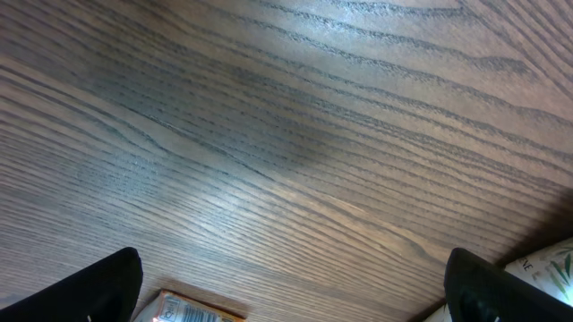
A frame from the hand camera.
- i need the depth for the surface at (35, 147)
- 14.6 centimeters
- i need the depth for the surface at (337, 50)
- 14.0 centimeters
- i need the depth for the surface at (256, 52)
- 13.6 centimeters
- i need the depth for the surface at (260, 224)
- 18.7 centimeters
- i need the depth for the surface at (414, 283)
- 23.6 centimeters
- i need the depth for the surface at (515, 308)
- 6.4 centimeters
